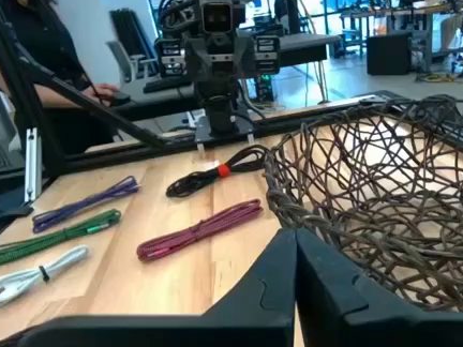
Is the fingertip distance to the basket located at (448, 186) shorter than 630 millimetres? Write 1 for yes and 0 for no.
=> 1
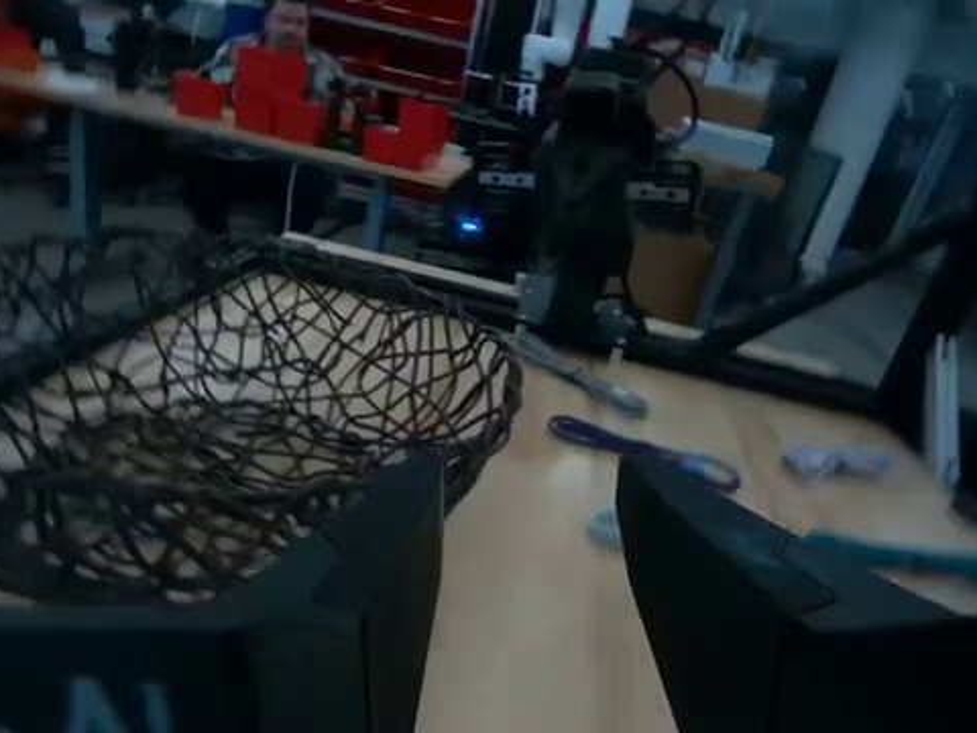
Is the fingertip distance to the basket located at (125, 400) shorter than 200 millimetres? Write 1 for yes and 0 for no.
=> 0
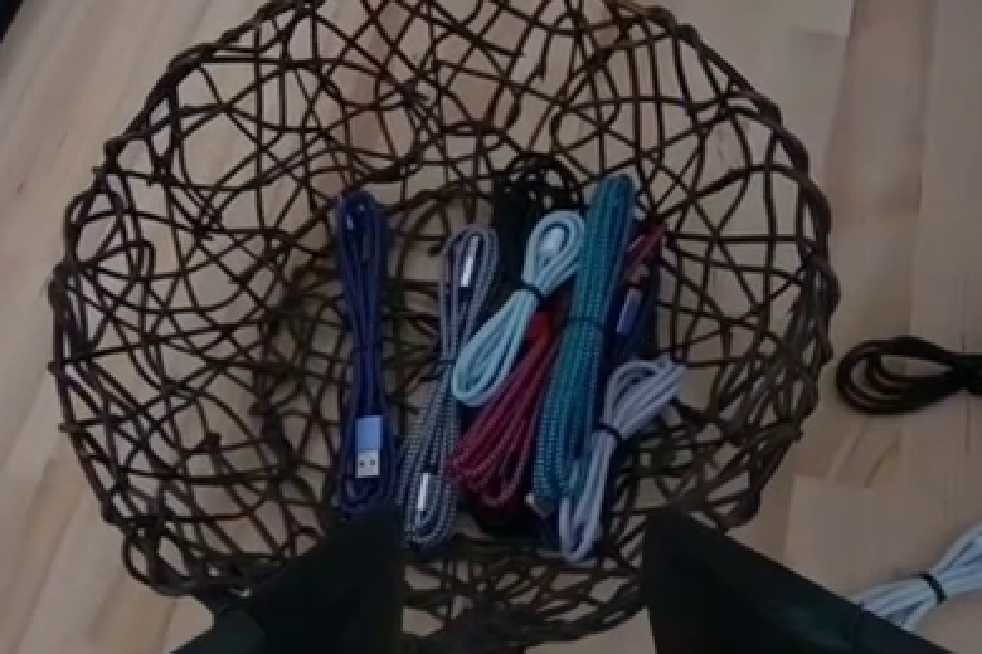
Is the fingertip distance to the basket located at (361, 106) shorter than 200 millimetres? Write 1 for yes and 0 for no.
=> 0
